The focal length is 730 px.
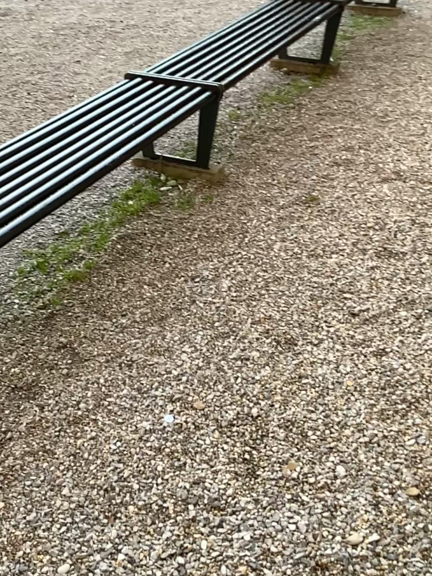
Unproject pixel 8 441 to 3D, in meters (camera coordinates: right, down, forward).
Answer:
(-0.61, 0.45, 2.16)

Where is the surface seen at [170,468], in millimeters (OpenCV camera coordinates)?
(-127, 500, 2074)

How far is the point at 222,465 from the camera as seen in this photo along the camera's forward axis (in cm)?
209

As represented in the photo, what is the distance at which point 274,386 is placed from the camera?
2374 millimetres

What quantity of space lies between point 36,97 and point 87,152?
205 cm

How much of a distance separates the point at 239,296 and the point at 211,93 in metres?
1.21

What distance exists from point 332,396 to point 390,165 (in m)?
1.86

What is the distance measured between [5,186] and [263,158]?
174 centimetres

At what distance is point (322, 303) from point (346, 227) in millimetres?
619

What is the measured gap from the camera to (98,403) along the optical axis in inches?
90.5

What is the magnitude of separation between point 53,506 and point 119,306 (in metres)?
0.93

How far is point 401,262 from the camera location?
9.88ft

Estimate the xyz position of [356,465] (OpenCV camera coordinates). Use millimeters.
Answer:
(391, 491, 2098)

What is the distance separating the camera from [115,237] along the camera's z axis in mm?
3189

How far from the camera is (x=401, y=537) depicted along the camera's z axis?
190 cm

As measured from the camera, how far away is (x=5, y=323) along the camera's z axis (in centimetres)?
265

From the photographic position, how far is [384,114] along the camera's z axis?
4462mm

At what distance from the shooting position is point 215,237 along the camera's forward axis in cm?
318
